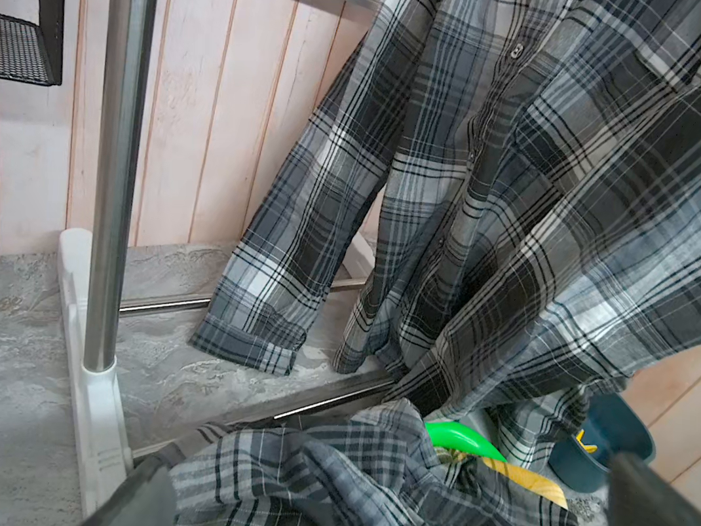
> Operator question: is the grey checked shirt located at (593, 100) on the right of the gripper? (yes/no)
Yes
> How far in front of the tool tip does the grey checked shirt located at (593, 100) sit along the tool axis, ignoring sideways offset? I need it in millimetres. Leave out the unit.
286
